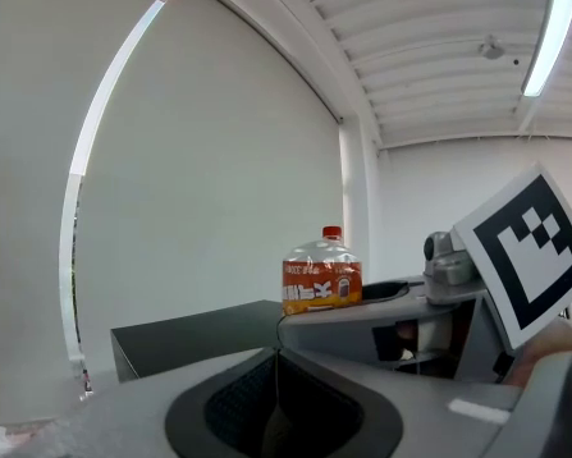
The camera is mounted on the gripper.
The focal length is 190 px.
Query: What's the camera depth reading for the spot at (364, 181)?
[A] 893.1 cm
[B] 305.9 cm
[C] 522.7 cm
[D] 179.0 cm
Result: D
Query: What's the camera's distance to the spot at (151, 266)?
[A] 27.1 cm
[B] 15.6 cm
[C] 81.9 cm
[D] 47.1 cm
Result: D
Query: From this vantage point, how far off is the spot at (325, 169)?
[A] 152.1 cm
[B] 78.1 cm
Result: A
